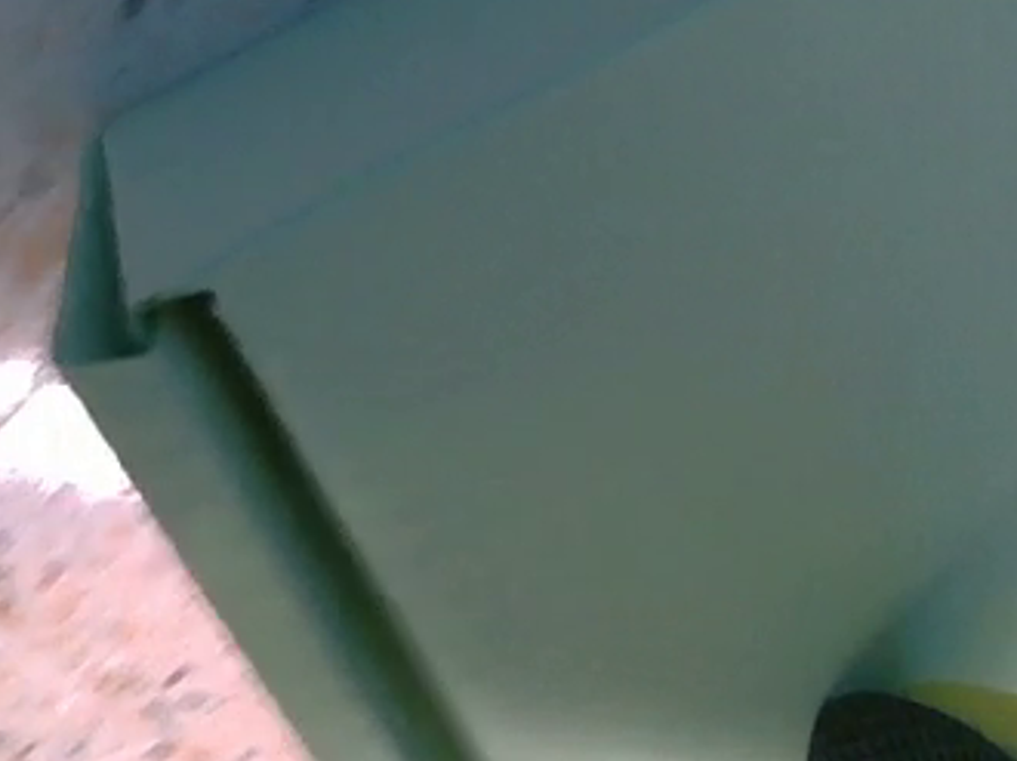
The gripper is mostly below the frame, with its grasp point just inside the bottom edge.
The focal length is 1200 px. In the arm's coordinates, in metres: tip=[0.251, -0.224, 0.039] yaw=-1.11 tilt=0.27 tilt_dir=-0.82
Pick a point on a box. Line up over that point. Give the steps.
Box: at (741, 331)
Where the gripper would land: (283, 534)
Gap right in the image: about 0.025 m
Gap up in the image: about 0.035 m
Image right, in the arm's axes = (cos(yaw), sin(yaw)) = (cos(-1.11), sin(-1.11)) = (0.445, -0.896)
Image up, in the arm's axes = (-sin(yaw), cos(yaw)) = (0.896, 0.445)
Move = gap right * image right + gap up * image up = 0.025 * (0.445, -0.896) + 0.035 * (0.896, 0.445) = (0.042, -0.007) m
New position = tip + move = (0.251, -0.224) + (0.042, -0.007) = (0.293, -0.231) m
Distance to move = sqrt(0.042^2 + (-0.007)^2) = 0.043 m
Lined up before moving (within 0.02 m)? 0.043 >= 0.02, so no
